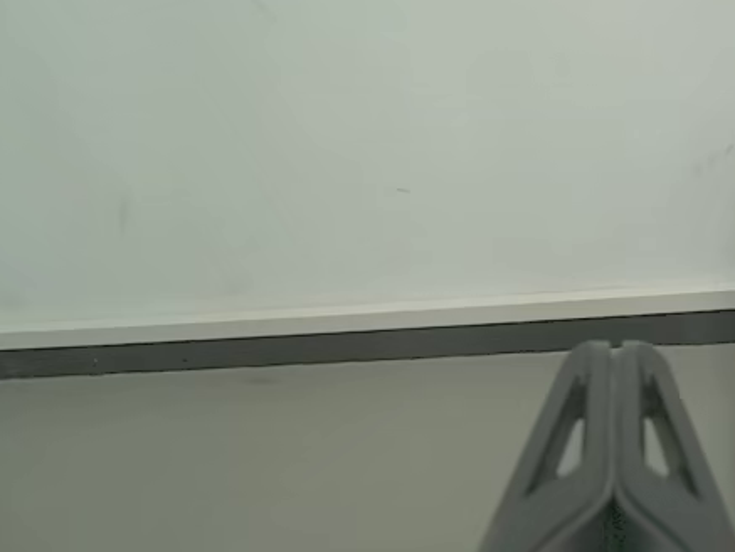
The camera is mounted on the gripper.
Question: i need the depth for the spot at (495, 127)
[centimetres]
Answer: 73.2

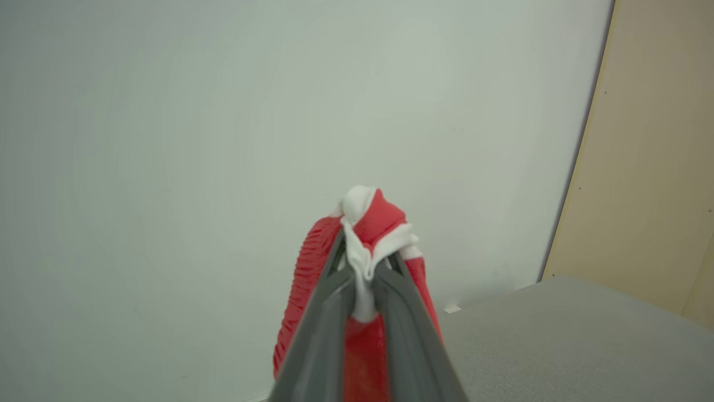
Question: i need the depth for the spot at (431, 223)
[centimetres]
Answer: 89.8

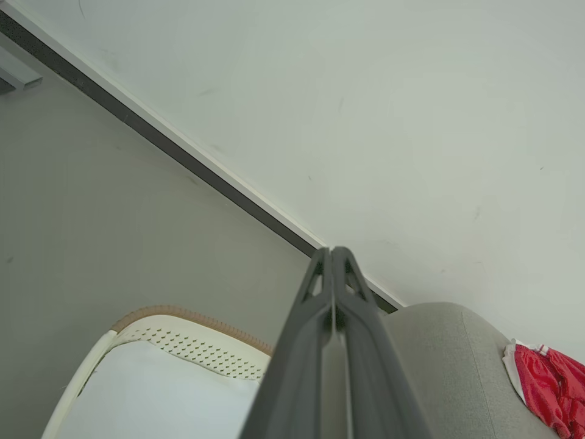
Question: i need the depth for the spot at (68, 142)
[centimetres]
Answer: 60.4

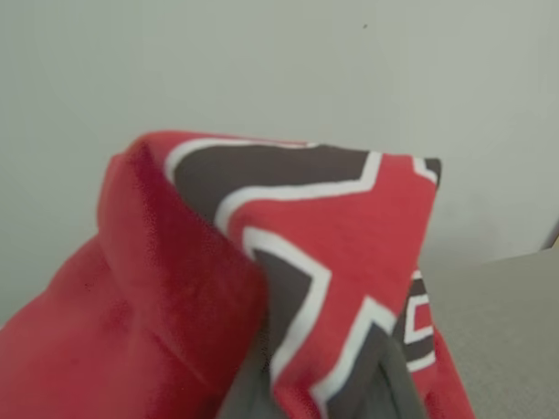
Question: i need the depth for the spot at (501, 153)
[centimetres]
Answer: 67.7

